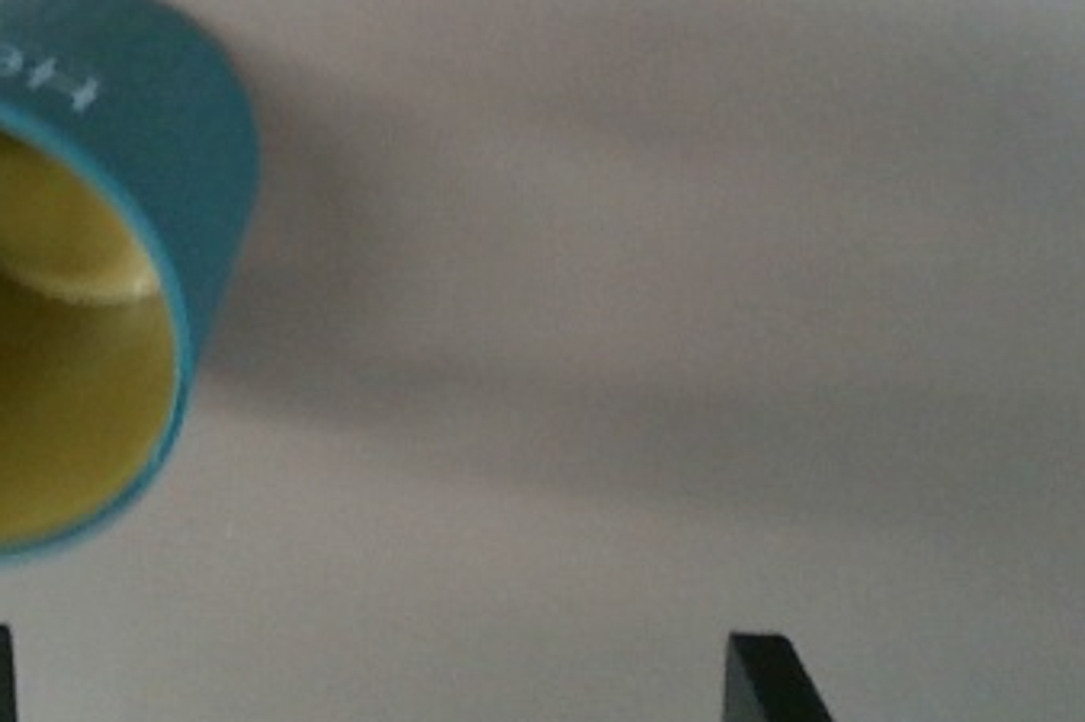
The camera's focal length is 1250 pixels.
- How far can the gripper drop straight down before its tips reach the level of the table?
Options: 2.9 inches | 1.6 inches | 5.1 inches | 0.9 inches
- 5.1 inches
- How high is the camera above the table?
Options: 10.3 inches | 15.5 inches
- 10.3 inches
